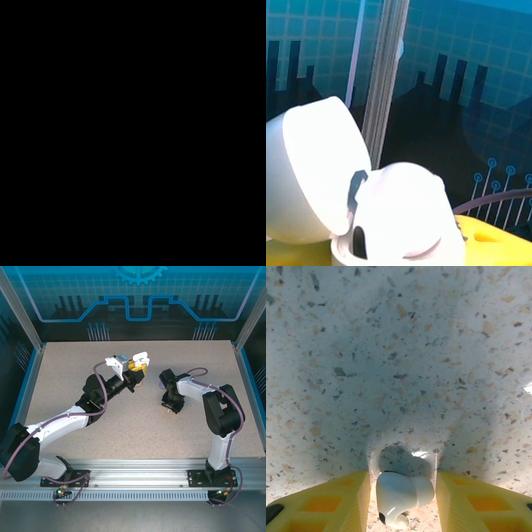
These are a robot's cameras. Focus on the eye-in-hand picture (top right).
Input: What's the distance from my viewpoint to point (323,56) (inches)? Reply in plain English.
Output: Point (323,56) is at a depth of 27.3 in.
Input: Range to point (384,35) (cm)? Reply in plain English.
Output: Point (384,35) appears at a camera distance of 78.9 cm.
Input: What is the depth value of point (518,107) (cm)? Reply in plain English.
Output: Relative to the camera, point (518,107) sits at a depth of 68.5 cm.
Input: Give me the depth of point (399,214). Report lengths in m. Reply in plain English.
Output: The distance from the camera to point (399,214) is 0.062 m.
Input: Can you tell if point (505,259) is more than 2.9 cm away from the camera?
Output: yes
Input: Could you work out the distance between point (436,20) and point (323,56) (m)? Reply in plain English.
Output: Going straight from point (436,20) to point (323,56) covers 0.231 m.
